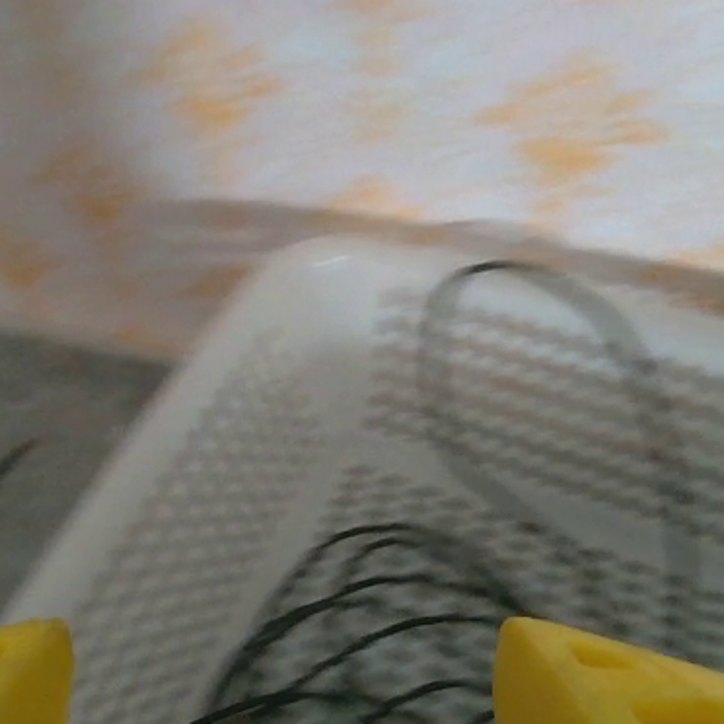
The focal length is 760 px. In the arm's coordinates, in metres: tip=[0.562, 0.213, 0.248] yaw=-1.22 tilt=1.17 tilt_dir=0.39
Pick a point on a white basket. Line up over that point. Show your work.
White basket: at (197, 473)
Going straight down, the gripper lands: below the picture
Error right in the picture ≈ -0.044 m
Error up in the picture ≈ 0.121 m
Picture right, in the arm's axes = (cos(yaw), sin(yaw)) = (cos(-1.22), sin(-1.22)) = (0.344, -0.939)
Picture up, in the arm's axes = (-sin(yaw), cos(yaw)) = (0.939, 0.344)
Move = error right · picture right + error up · picture up = -0.044 · (0.344, -0.939) + 0.121 · (0.939, 0.344) = (0.098, 0.083) m
Goal = tip + move = (0.562, 0.213) + (0.098, 0.083) = (0.660, 0.296) m
Length of the move = √(0.098² + 0.083²) = 0.128 m
Lined up before moving (within 0.02 m)? 0.128 ≥ 0.02, so no
